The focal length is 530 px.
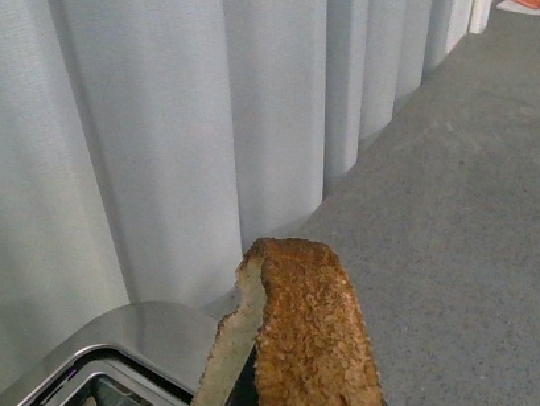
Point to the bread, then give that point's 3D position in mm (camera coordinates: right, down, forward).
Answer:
(313, 384), at (6, 24, 71)

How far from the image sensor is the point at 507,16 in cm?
107.3

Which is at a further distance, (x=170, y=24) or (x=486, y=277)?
(x=486, y=277)

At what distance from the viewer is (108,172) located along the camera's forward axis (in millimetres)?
411

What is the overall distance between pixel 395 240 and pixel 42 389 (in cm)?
40.6

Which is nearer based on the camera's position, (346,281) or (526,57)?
(346,281)

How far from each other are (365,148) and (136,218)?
370mm

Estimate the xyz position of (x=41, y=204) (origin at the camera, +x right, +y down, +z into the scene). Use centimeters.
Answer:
(-13.8, 0.1, 30.9)

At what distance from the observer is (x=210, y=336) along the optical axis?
25.3cm

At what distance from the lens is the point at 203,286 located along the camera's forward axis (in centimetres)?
50.2

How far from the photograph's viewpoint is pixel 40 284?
34.4 cm

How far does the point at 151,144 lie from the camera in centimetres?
40.1

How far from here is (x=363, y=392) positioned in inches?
2.76

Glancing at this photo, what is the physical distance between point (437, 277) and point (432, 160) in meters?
0.211

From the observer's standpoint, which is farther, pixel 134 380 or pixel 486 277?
pixel 486 277

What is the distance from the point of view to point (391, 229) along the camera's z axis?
57.3 cm

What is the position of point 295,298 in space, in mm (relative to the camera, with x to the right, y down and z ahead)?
(4, 15, 83)

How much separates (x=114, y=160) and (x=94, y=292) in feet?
0.352
